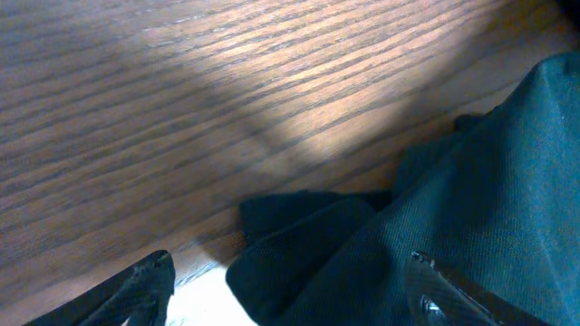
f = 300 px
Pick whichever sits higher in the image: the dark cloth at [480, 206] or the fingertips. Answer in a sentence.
The dark cloth at [480, 206] is higher in the image.
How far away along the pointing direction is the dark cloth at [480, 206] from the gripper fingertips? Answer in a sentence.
Along where the gripper points, the separation between its tips and the dark cloth at [480, 206] is 2.5 centimetres.
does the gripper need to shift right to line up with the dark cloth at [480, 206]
Yes.
